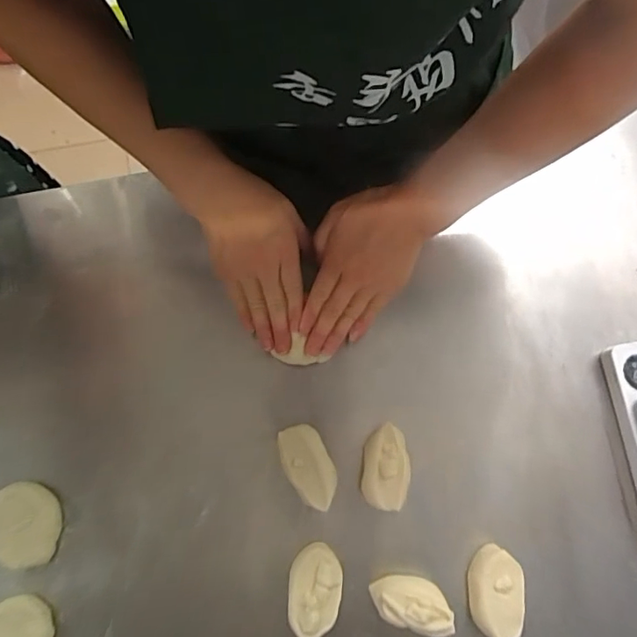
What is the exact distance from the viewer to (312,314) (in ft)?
1.529

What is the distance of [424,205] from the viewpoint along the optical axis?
439mm

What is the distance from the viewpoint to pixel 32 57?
1.186 feet

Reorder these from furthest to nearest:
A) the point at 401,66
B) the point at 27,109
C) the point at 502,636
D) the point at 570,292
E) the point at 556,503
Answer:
the point at 27,109 > the point at 570,292 > the point at 556,503 > the point at 502,636 > the point at 401,66

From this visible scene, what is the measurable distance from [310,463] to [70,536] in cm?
22.3

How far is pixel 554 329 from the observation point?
486 millimetres

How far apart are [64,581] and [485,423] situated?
40.3cm

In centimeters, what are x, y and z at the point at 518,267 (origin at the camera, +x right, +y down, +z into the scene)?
(20.0, -5.1, 50.5)

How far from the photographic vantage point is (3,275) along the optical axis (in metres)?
0.508

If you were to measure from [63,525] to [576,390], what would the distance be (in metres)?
0.485

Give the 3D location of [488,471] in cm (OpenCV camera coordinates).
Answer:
(15.7, 14.2, 45.7)

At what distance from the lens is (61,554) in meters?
0.432

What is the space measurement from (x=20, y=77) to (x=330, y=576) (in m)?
1.573

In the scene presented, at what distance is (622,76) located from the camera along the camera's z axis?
12.36 inches

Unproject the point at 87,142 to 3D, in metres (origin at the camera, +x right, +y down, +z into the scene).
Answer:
(-0.656, -0.497, 1.453)

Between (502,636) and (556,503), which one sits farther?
(556,503)

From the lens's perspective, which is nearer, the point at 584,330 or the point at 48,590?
the point at 48,590

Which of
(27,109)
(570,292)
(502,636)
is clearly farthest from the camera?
(27,109)

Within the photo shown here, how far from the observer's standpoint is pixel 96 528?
440mm

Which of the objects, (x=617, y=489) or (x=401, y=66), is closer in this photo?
(x=401, y=66)

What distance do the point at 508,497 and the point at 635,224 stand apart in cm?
30.5

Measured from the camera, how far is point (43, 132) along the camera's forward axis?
4.551ft

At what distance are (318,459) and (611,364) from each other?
0.284 meters
